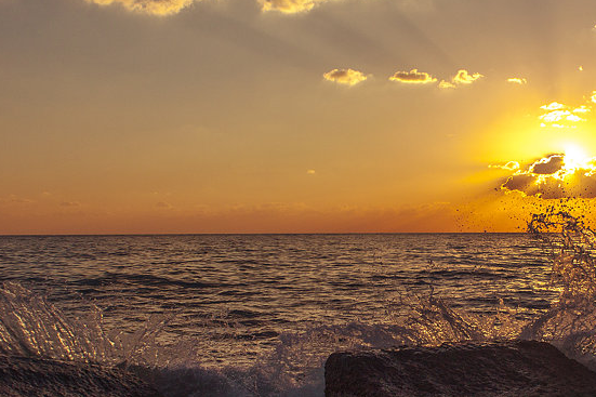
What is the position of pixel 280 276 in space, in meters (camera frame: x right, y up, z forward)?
(-0.60, -3.21, 28.31)

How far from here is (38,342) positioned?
916cm

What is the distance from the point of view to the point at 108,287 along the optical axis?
23.9 metres

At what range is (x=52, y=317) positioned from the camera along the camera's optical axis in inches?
383

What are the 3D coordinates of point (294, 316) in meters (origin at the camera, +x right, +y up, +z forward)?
(-0.03, -2.79, 16.26)

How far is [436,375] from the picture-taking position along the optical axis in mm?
7283

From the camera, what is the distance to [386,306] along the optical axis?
17437 mm

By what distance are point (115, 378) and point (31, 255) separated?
4503 cm

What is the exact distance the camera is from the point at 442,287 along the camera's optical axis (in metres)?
23.4

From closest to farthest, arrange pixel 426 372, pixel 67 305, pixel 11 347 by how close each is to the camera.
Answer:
pixel 426 372 → pixel 11 347 → pixel 67 305

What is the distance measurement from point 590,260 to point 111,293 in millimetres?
15203

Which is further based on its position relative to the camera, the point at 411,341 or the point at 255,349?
the point at 255,349

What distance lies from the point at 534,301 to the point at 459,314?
7.97 meters

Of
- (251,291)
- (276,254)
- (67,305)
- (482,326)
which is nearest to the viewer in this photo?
(482,326)

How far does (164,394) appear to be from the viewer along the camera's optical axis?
808 centimetres

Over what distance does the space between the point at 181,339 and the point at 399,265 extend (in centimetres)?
2591

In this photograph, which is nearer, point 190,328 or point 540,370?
point 540,370

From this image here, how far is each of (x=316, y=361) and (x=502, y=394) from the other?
246 cm

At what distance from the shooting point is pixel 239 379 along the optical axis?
8.10m

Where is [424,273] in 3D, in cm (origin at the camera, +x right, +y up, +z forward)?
(569, -338, 3025)

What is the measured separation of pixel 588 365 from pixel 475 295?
1214 cm

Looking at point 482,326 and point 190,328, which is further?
point 190,328

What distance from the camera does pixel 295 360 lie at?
28.3 feet
